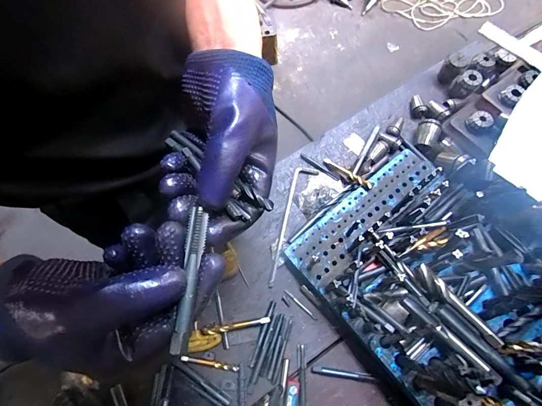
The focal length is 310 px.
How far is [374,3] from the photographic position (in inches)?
62.78

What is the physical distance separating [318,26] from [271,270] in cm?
158.6

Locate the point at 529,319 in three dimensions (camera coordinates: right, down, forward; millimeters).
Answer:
(269, 122, 322)

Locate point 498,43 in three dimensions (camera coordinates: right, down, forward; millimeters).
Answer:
(332, -232, 452)

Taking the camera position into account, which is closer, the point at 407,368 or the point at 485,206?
the point at 407,368

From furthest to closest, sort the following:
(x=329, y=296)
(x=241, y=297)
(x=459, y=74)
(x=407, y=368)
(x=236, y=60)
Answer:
(x=459, y=74), (x=241, y=297), (x=329, y=296), (x=407, y=368), (x=236, y=60)

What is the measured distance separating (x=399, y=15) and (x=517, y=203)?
1664mm

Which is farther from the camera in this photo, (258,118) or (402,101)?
(402,101)

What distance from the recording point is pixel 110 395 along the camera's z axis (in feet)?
1.165

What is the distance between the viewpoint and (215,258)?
214 millimetres

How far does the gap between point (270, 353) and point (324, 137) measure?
0.308 metres

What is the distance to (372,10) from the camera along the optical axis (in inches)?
63.01

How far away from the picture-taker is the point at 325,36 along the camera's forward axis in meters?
1.587

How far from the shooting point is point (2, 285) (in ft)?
0.628

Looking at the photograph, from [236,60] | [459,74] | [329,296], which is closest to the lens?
[236,60]

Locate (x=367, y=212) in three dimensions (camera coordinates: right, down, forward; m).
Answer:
(0.125, 0.012, 0.405)

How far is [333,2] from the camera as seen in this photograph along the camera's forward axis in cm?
159.6

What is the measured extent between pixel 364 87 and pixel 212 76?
1.406m

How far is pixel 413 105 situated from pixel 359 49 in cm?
124.4

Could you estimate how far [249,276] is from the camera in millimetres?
408

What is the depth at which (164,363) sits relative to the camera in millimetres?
366

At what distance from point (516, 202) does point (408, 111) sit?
20.7cm

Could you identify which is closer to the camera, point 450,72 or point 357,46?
point 450,72
